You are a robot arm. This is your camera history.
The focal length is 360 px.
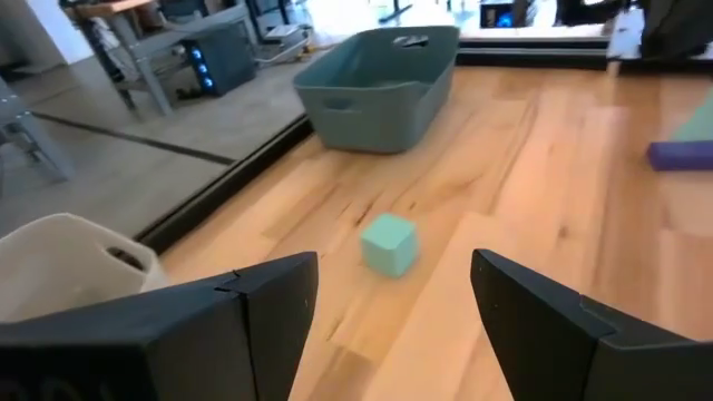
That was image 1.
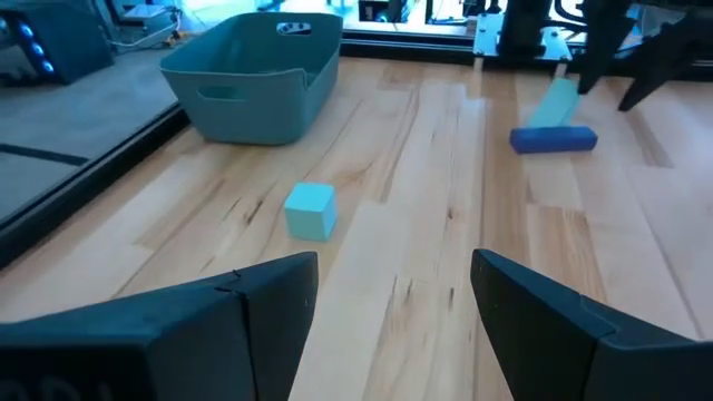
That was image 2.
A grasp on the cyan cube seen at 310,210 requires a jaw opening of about 3.8 cm.
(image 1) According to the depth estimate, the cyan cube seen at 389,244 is 24.4 cm from the camera.
